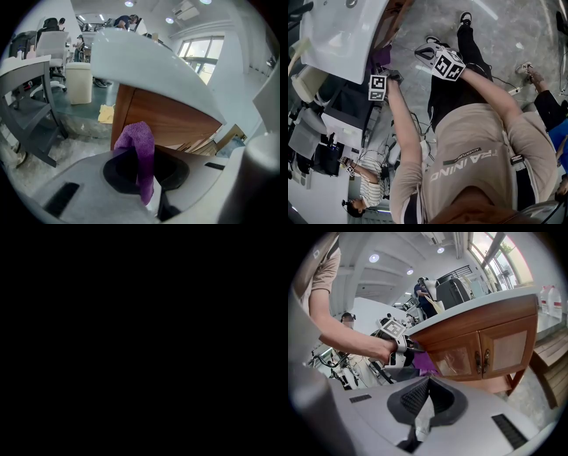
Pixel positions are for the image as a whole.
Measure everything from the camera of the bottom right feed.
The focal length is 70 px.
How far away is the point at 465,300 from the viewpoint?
669 millimetres

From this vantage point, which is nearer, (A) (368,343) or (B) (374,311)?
(A) (368,343)

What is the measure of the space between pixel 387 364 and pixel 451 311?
260mm

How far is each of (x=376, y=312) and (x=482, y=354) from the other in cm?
464.3

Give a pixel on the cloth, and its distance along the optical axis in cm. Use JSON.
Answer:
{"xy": [425, 362], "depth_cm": 28.9}

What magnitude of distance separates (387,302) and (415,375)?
838.1cm

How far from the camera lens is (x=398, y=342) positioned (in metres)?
0.196

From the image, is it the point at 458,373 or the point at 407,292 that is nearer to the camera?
the point at 458,373

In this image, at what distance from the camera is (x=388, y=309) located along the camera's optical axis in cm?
369.3

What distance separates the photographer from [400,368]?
0.190 metres

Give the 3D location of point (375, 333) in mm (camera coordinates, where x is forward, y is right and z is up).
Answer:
(1757, -1722, 389)

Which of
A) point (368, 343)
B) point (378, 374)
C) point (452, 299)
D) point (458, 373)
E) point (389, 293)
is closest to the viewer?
point (368, 343)

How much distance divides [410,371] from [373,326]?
10.902 feet

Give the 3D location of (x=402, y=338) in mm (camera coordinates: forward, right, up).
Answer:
(207, -86, 23)

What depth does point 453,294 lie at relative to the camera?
0.665 m

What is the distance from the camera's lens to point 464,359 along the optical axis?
0.270 m

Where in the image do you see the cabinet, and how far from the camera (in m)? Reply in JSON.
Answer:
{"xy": [480, 343], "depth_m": 0.207}

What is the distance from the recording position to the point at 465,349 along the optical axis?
24.6 cm

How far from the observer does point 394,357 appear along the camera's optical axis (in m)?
0.190
